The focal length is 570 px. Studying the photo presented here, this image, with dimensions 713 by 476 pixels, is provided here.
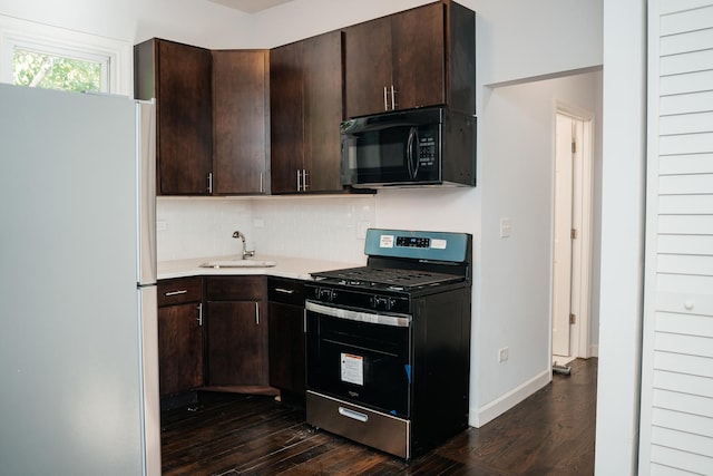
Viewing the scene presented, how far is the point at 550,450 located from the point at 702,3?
7.48 feet

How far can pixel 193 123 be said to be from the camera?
397cm

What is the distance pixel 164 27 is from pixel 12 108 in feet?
9.26

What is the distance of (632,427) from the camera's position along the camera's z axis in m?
2.06

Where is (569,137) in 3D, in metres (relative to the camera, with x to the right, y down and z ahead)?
(1.82, -0.86, 4.84)

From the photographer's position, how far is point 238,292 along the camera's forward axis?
379 cm

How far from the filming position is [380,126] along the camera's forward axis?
3.29m

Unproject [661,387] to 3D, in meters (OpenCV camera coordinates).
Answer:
(1.07, 0.53, 1.99)

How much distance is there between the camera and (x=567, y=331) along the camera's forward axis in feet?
16.2

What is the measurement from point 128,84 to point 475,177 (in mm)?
2478

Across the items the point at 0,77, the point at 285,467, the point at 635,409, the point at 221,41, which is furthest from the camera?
the point at 221,41

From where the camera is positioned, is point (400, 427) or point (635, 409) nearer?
point (635, 409)

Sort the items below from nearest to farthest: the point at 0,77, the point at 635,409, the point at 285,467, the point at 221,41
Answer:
the point at 635,409 → the point at 285,467 → the point at 0,77 → the point at 221,41

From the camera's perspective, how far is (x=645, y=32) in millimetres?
2018

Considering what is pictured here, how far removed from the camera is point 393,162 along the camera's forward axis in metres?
3.25

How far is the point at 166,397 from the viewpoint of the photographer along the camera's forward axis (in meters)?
3.64

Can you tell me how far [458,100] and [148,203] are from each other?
1.88 meters

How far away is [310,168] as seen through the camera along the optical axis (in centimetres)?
380

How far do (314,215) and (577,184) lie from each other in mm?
2311

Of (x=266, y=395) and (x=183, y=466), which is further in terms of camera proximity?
(x=266, y=395)

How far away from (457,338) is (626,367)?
1253 mm

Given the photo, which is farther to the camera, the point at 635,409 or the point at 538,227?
the point at 538,227

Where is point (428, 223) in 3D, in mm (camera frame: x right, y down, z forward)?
(450, -91, 3547)
